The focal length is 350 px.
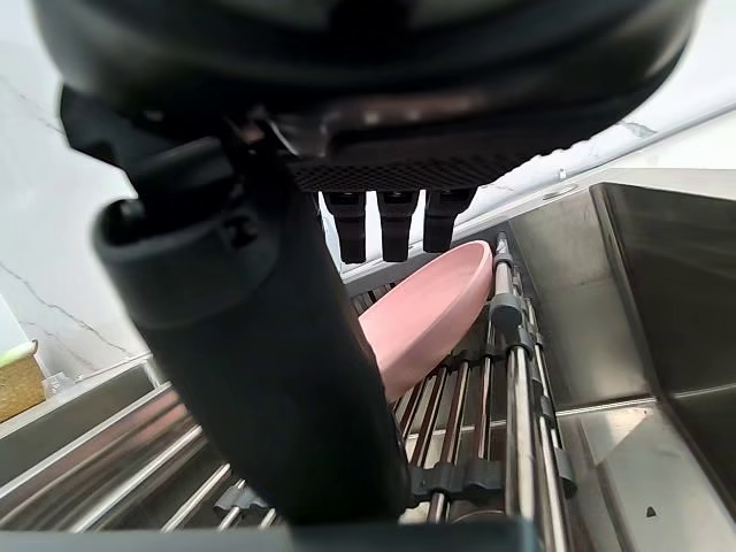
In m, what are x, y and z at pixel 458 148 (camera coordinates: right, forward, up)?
(0.015, 0.058, 0.022)

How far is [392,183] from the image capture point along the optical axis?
0.080 metres

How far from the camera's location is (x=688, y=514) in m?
0.205

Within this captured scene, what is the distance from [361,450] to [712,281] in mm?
170

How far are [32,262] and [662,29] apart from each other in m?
1.094

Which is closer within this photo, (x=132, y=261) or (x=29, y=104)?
(x=132, y=261)

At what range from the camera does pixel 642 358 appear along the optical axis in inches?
10.50

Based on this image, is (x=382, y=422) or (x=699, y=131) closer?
(x=382, y=422)

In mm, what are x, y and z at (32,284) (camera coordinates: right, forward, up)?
(-794, 815, -6)

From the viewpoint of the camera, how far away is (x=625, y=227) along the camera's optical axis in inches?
8.84

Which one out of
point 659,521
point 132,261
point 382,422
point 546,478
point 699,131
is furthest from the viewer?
point 699,131

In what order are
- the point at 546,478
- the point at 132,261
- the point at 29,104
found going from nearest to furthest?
the point at 132,261 < the point at 546,478 < the point at 29,104

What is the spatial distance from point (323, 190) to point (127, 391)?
0.670m

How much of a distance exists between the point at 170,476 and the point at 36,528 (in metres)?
0.071

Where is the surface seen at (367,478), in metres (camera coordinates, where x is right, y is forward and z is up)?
(-0.001, 0.063, -0.035)

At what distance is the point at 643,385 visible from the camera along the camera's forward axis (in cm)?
27.6

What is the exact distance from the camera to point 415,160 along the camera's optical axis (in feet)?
0.210

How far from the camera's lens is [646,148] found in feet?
1.145

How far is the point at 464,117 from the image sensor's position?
1.94 inches

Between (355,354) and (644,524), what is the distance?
10.88 inches

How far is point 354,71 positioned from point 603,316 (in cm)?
30.3

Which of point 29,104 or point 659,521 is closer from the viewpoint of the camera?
point 659,521

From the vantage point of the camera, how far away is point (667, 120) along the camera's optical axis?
0.342 meters
